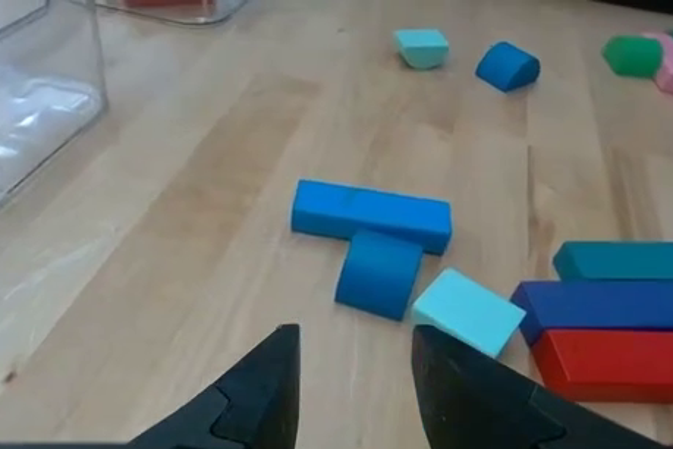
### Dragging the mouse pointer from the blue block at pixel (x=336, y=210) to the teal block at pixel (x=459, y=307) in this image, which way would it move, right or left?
right

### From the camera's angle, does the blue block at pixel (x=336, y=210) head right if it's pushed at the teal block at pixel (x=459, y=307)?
yes

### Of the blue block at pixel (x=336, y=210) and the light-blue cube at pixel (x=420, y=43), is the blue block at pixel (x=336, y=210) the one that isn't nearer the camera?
no

